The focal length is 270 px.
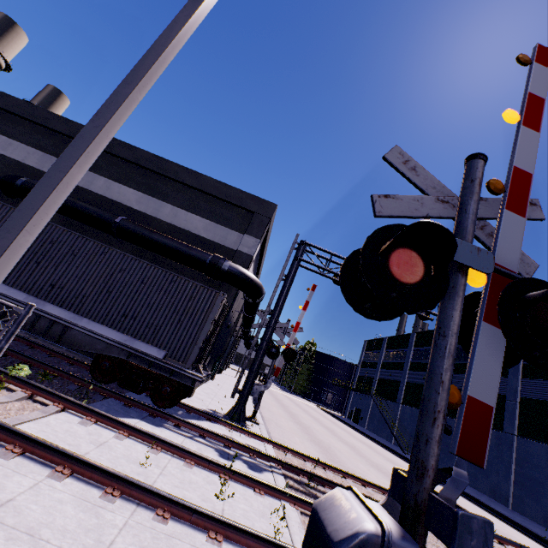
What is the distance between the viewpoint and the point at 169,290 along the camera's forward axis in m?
9.14

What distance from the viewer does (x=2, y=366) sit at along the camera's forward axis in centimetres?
730

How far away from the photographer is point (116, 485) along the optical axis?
400 cm

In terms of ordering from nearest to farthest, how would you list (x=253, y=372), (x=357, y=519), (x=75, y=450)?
(x=357, y=519) → (x=75, y=450) → (x=253, y=372)

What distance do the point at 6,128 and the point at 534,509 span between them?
40.6 meters

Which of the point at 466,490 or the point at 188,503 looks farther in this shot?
the point at 466,490

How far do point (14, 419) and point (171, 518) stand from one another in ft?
11.0

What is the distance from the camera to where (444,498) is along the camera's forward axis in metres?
1.88

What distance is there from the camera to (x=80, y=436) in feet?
16.8

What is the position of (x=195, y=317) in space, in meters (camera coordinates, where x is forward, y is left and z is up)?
(9.02, 2.58, -1.42)

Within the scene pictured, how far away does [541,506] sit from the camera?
1808 cm

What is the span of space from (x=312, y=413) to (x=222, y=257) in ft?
97.8

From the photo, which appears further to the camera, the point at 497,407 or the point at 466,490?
the point at 497,407

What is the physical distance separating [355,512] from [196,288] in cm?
819

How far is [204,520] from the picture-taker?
4.00 m

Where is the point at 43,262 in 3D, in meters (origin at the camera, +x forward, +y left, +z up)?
(8.96, 7.55, 0.38)

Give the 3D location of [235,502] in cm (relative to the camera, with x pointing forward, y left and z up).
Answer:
(506, 72, -421)

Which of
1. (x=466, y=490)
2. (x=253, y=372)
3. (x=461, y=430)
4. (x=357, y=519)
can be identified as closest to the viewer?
(x=357, y=519)

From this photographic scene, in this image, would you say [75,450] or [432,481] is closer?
[432,481]

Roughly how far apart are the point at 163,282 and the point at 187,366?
9.40 ft

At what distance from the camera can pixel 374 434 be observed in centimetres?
3850

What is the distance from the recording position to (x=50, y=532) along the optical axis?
292 cm

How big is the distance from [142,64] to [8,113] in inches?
782
